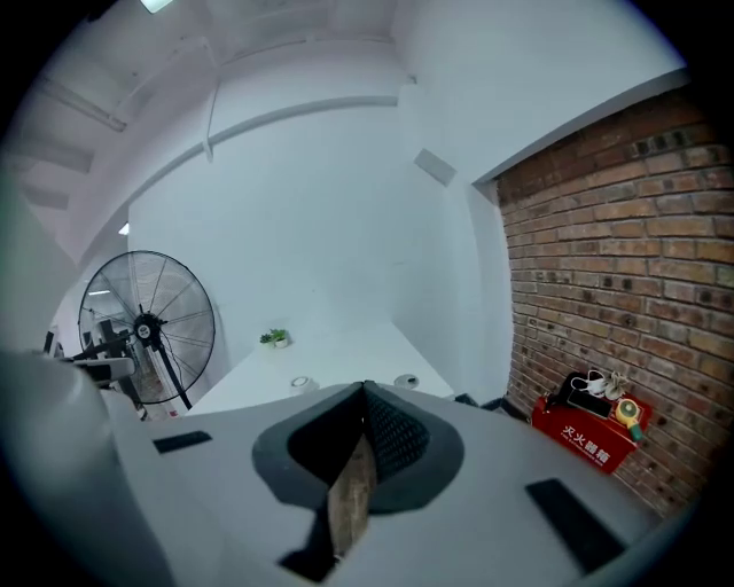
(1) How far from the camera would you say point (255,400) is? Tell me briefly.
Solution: Relative to the camera, point (255,400) sits at a depth of 40.3 cm.
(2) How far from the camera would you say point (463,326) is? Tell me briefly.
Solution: Relative to the camera, point (463,326) sits at a depth of 93.9 cm.
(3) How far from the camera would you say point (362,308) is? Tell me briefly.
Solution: Relative to the camera, point (362,308) sits at a depth of 86.3 cm.
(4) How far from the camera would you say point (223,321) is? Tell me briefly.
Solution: Relative to the camera, point (223,321) sits at a depth of 79.2 cm.
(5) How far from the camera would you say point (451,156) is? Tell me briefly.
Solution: Relative to the camera, point (451,156) sits at a depth of 66.2 cm.
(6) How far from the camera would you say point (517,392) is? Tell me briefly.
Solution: Relative to the camera, point (517,392) sits at a depth of 73.9 cm.
